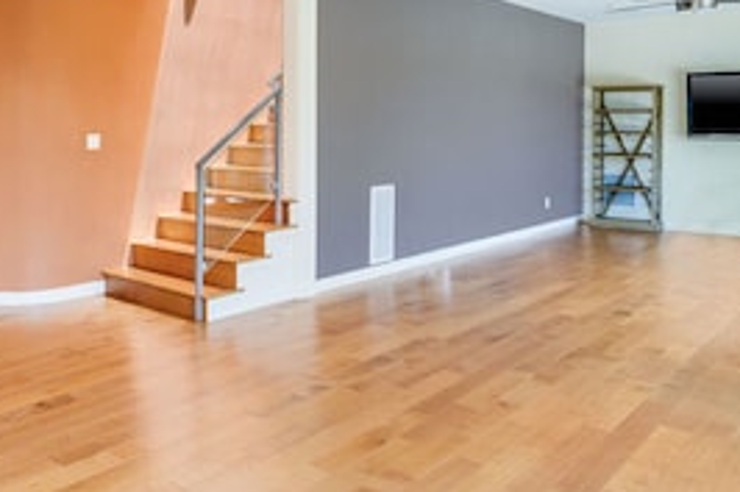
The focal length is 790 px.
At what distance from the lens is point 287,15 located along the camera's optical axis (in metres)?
5.89

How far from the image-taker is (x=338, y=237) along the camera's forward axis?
6565mm

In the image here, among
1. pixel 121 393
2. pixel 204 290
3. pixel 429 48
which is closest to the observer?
pixel 121 393

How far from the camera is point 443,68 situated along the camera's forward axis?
25.6 ft

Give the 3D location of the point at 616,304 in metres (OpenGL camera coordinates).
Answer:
(1.75, -0.37, -6.52)

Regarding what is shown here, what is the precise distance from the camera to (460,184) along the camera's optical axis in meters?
8.28

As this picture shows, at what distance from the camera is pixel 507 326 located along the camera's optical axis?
571cm

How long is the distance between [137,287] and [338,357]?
5.97 feet

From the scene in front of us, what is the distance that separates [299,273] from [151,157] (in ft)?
5.01

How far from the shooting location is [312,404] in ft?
13.2

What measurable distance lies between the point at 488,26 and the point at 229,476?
6.55 metres

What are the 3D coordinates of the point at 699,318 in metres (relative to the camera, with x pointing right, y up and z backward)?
(2.19, -0.43, -6.22)

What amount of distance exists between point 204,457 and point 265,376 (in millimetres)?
1046

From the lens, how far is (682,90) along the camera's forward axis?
10.4m

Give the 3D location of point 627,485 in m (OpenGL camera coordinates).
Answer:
(0.92, -0.87, -3.46)

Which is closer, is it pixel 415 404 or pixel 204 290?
pixel 415 404

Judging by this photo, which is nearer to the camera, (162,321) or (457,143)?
(162,321)

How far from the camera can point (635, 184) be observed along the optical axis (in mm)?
10743

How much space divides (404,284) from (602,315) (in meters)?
1.50

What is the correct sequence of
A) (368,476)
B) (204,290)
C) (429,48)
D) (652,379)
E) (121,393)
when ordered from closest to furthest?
1. (368,476)
2. (121,393)
3. (652,379)
4. (204,290)
5. (429,48)

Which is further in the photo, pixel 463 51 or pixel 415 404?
pixel 463 51

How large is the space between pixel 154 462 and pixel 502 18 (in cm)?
695

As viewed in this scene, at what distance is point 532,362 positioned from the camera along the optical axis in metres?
4.94
